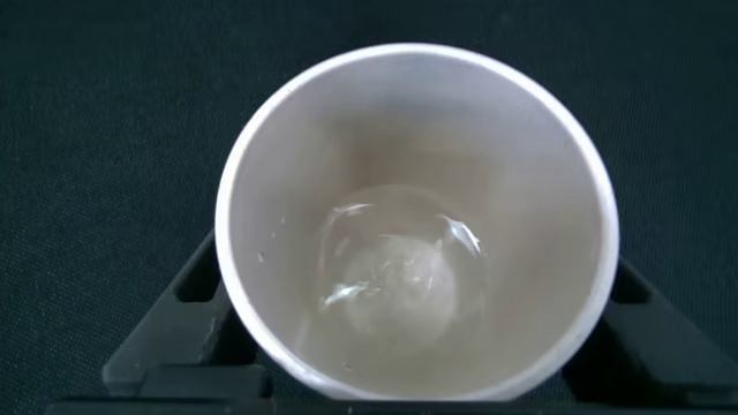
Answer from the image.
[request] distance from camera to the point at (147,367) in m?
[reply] ~0.064 metres
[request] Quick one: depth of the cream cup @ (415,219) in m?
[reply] ~0.128 metres
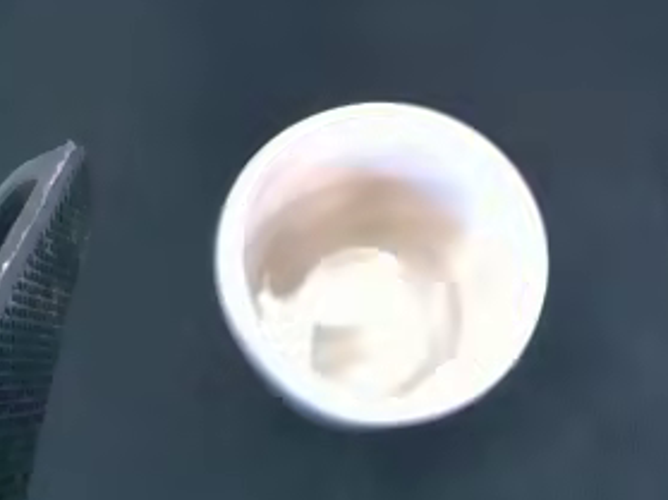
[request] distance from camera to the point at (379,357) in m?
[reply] ~0.255 metres
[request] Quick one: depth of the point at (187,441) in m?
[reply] ~0.257 metres
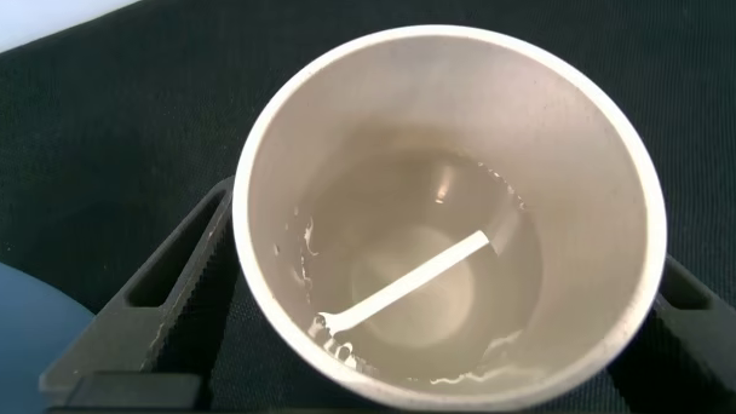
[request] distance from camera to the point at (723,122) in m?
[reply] ~0.183 metres
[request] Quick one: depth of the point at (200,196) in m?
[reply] ~0.176 metres
